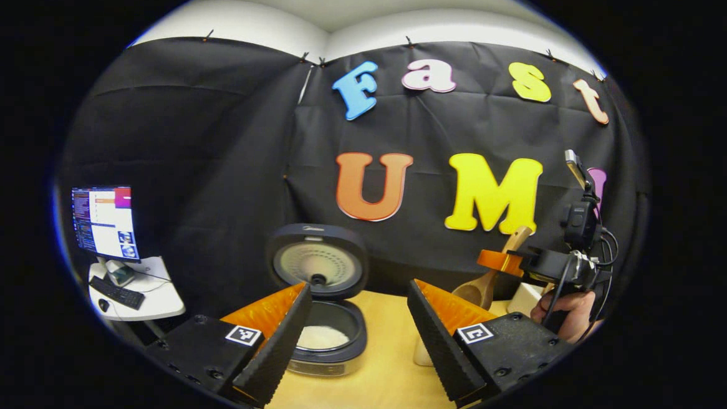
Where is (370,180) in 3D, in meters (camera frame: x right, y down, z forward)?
(0.026, -0.107, 0.769)

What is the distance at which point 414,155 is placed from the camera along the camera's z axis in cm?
68.9

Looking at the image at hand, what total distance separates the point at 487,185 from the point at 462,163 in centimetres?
11.6

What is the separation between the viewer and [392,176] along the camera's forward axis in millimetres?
730

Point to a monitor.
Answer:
(105, 222)

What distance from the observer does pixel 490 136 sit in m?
0.527

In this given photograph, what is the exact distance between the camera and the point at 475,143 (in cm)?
55.6

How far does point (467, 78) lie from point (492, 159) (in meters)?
0.386

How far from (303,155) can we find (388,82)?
54.9 cm

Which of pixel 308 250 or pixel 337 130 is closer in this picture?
pixel 308 250

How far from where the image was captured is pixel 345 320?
386mm

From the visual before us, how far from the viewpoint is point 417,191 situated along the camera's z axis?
68.2 cm

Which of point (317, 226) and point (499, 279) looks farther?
point (499, 279)

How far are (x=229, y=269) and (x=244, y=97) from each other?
91.2 centimetres

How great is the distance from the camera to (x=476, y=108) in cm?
54.0

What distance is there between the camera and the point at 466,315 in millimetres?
84

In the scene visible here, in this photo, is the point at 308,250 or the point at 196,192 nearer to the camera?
the point at 308,250

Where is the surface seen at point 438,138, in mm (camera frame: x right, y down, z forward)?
(267, -267, 629)

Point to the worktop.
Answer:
(388, 375)
